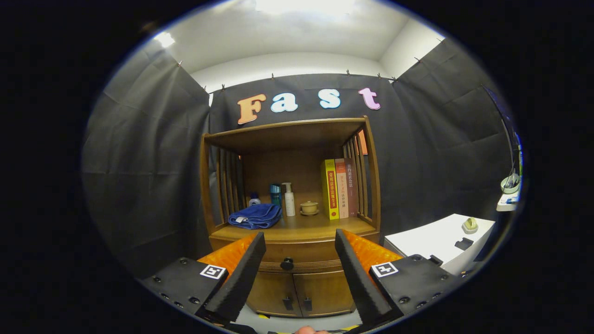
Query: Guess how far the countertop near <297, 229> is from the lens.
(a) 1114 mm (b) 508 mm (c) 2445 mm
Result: b
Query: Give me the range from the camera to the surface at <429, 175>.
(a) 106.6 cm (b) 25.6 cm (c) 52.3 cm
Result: a
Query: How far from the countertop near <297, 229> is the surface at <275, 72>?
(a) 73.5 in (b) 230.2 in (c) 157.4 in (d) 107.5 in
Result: a
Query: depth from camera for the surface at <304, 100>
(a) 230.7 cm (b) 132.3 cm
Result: b
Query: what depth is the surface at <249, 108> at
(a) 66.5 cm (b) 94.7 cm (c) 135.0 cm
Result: c
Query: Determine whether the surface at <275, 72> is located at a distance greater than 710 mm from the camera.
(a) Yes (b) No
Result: a
